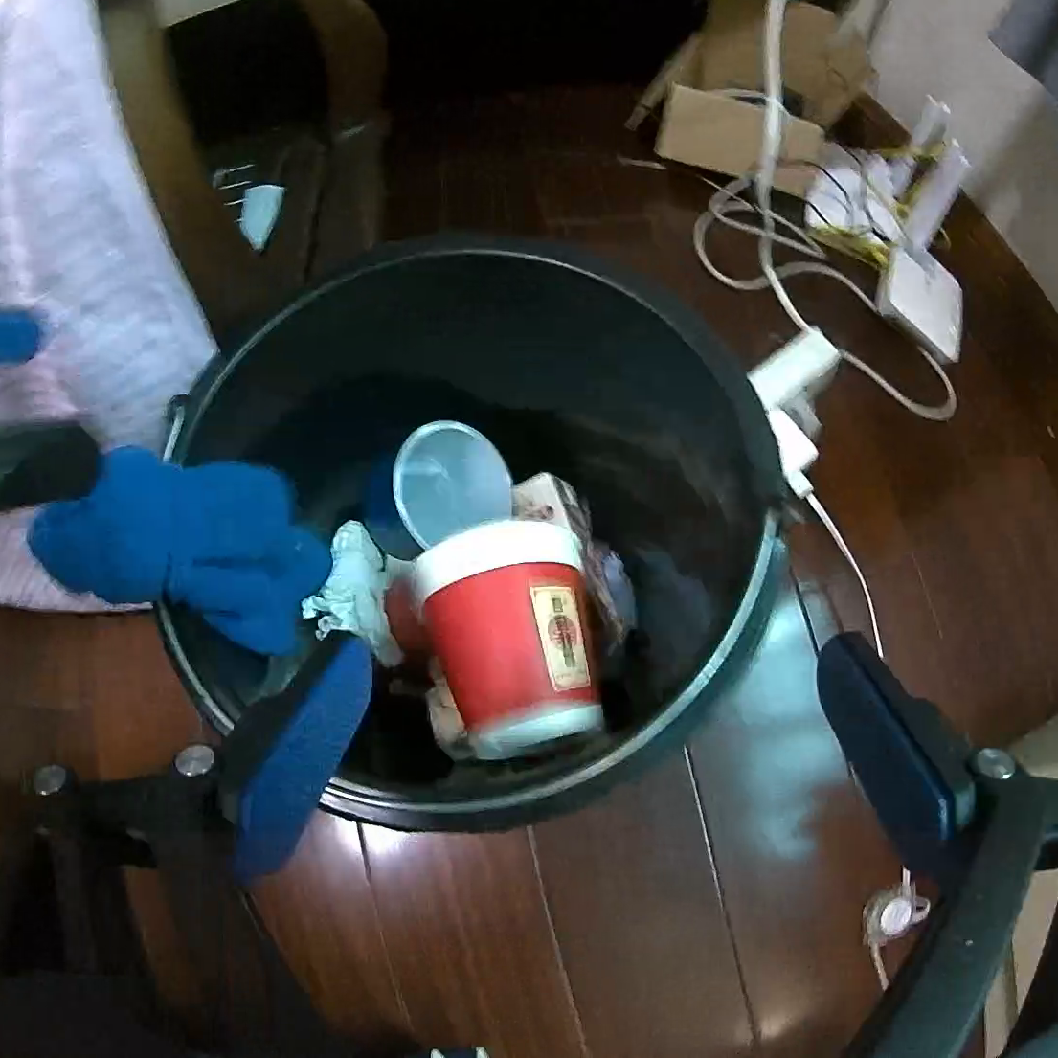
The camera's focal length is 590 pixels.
What is the depth value of the red paper cup at x=498, y=593? Round it.
8 inches

What is the distance between the camera and the trash bin at x=594, y=381? Round it.
12 inches

distance the trash bin at x=594, y=381 and the red paper cup at x=498, y=593
Round it.
5 inches

Estimate the red paper cup at x=498, y=593's real width, not how big it looks in the image. Round it.
2 inches

